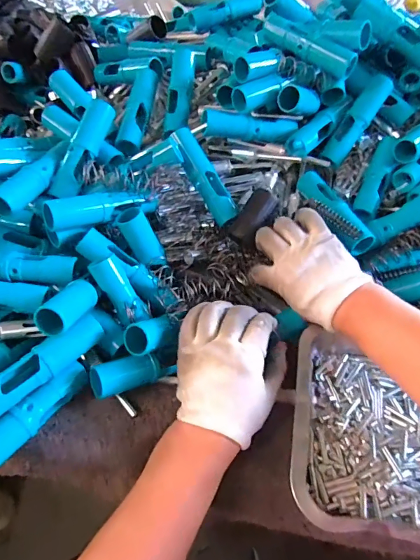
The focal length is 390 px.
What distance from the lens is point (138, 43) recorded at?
1.854ft

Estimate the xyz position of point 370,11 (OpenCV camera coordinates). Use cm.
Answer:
(20.7, -34.6, 50.4)

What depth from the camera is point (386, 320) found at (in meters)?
0.333

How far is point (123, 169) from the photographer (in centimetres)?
43.5

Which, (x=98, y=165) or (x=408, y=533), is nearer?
(x=408, y=533)

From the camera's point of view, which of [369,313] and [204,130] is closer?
[369,313]

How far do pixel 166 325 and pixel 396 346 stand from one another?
0.662 feet

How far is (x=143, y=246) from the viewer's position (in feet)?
1.351

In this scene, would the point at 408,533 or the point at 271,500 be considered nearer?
the point at 408,533

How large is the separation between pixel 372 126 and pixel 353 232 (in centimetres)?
22.5

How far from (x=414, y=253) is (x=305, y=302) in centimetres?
17.7

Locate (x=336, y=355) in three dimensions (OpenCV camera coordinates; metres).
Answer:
(0.130, 0.078, 0.401)

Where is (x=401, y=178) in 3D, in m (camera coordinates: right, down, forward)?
(0.237, -0.125, 0.484)

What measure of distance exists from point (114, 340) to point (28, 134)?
37.4 cm

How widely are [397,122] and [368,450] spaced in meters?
0.417

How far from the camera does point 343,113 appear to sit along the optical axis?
1.635ft

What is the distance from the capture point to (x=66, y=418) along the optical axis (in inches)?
13.86

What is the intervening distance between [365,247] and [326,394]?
0.535ft

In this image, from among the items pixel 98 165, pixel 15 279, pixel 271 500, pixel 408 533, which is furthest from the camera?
pixel 98 165

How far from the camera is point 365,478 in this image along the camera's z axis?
0.330 meters

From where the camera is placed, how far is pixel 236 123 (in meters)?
0.464

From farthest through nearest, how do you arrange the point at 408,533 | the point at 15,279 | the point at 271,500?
the point at 15,279 > the point at 271,500 > the point at 408,533

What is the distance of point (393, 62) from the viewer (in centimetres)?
53.4
